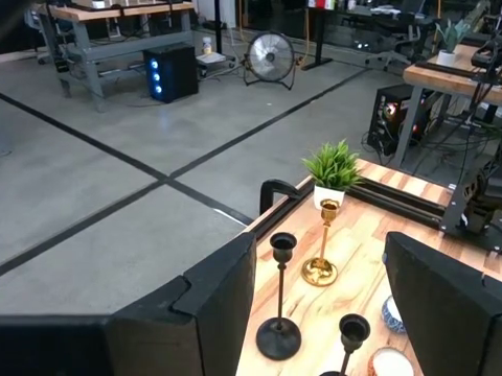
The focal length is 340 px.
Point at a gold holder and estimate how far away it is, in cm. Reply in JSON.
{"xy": [318, 269], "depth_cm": 65.7}
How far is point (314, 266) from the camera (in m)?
0.661
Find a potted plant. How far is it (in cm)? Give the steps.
Pixel: (333, 163)
Edges: (326, 143), (342, 202)
Span in the image = sqrt((342 - 326)^2 + (202 - 143)^2) = 61 px
Real span: about 13.9 cm
Distance = focal length * real span / span in the image = 340 * 13.9 / 61 = 77.5 cm
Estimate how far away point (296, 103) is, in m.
3.967
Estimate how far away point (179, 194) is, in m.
2.359
